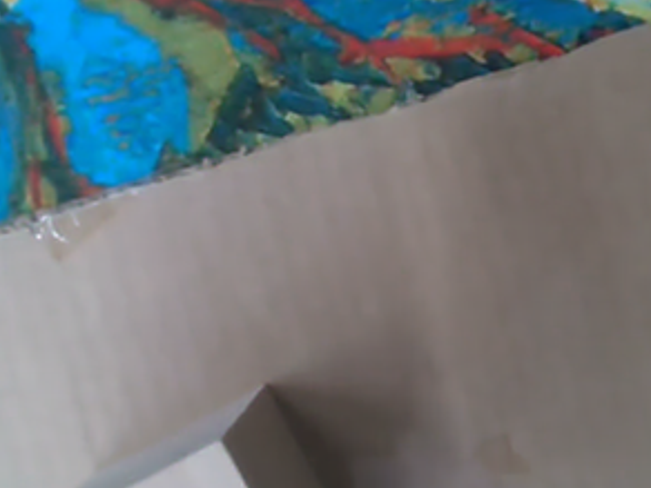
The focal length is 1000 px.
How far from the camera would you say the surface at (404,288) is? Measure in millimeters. 287 mm
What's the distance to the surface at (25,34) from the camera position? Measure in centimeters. 29.7 cm
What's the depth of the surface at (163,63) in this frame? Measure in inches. 11.5 in
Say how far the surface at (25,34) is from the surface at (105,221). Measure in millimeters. 58 mm
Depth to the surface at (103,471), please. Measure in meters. 0.296 m
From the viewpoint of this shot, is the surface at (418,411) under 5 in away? no
